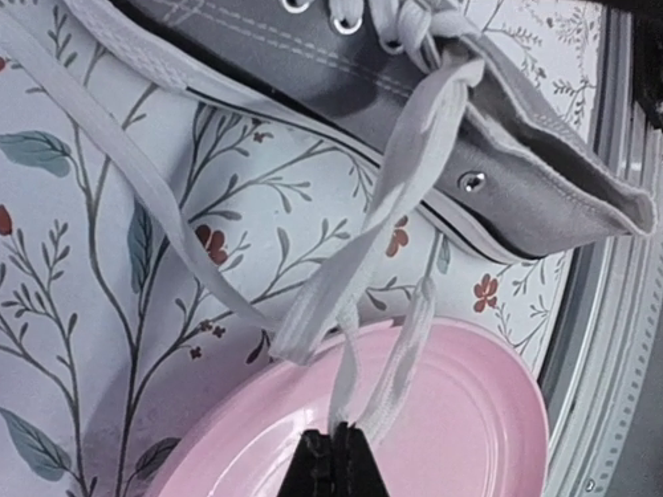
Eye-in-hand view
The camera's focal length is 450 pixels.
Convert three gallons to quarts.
Three gallons is twelve quarts.
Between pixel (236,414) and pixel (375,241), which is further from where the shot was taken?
pixel (236,414)
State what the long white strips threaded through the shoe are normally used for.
Fastening a shoe
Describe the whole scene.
A grey canvas shoe with white laces lies on a white surface patterned with branches, leaves and small red flowers. A round pink plate or shallow dish sits beside it, with the dark tips of a gripper at the bottom edge holding the lace near it. A metallic rim curves along the right side.
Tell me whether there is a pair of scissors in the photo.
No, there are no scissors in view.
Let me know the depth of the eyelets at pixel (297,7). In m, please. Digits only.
0.106
